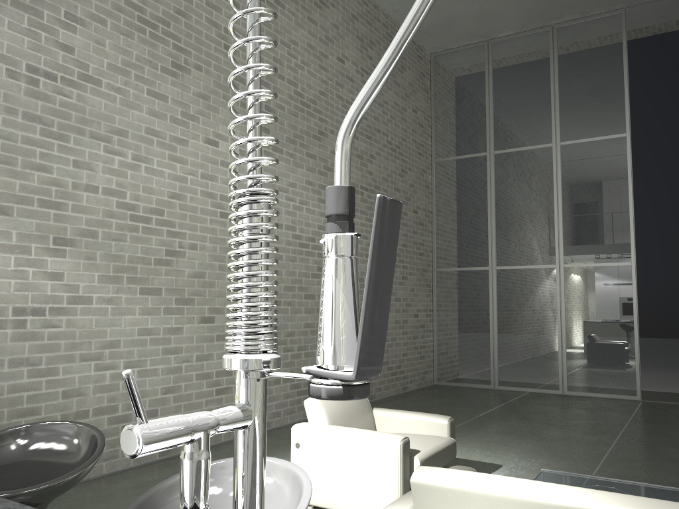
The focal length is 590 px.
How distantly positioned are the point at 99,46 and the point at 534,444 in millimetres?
5348

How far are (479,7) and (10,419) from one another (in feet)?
27.6

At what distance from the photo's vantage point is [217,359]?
227 inches

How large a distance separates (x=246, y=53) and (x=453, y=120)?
10.6m

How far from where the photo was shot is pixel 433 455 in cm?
380

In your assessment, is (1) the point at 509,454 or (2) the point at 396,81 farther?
(2) the point at 396,81

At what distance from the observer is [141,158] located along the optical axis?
5.08 meters

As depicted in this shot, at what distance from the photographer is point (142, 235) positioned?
5.05 metres

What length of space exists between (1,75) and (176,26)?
1866 mm

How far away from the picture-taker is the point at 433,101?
35.2ft

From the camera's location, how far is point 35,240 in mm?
4233

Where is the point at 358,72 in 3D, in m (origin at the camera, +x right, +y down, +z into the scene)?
(0.27, -2.62, 8.45)

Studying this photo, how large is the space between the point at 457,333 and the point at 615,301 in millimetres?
2547

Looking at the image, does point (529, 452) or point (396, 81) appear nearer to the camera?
point (529, 452)

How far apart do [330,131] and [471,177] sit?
137 inches

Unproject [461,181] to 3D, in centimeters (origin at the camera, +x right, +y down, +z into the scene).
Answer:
(213, -127, 1031)

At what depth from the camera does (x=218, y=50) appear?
596cm

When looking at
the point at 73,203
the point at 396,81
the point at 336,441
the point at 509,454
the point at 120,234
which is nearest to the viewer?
the point at 336,441

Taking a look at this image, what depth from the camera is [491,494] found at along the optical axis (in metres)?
2.10

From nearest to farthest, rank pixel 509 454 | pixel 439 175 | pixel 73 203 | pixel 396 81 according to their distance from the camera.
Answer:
pixel 73 203 → pixel 509 454 → pixel 396 81 → pixel 439 175

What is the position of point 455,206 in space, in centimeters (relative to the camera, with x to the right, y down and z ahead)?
(203, -85, 1034)

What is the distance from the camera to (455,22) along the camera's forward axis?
9.62 m

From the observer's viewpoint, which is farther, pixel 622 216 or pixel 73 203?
pixel 622 216
